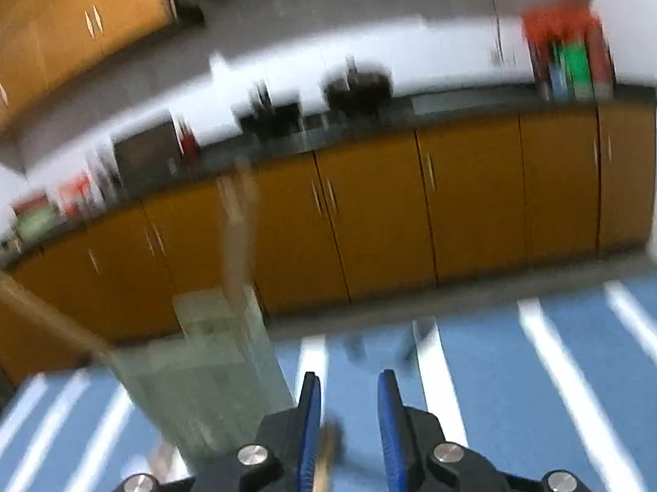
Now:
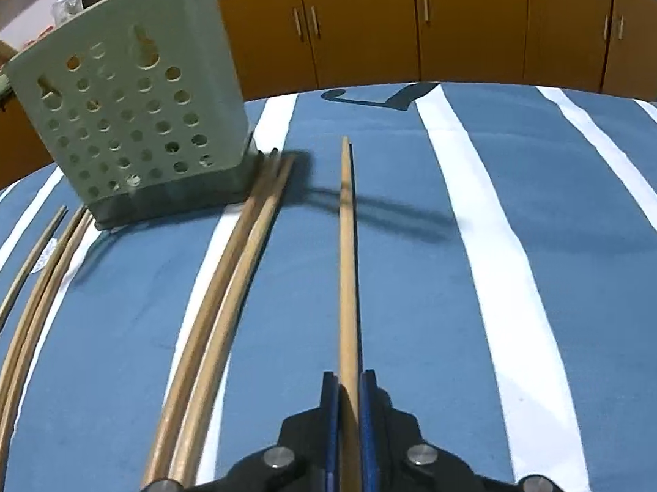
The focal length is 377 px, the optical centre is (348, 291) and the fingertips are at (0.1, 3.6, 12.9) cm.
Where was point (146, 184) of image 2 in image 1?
[221, 441]
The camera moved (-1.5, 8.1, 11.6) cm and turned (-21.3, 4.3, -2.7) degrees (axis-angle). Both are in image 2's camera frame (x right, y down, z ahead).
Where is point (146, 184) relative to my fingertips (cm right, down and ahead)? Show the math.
Match in image 1: (221, 441)
Lens distortion: too large to triangulate
Depth ≈ 20.4 cm
Right of the camera ≈ -12.6 cm
Down from the camera ≈ -6.7 cm
Offset = (right, down, depth) - fingertips = (-12.6, -6.7, 20.4) - (0.1, 3.6, 12.9) = (-12.7, -10.3, 7.5) cm
If I closed now, would that point be between the fingertips? no
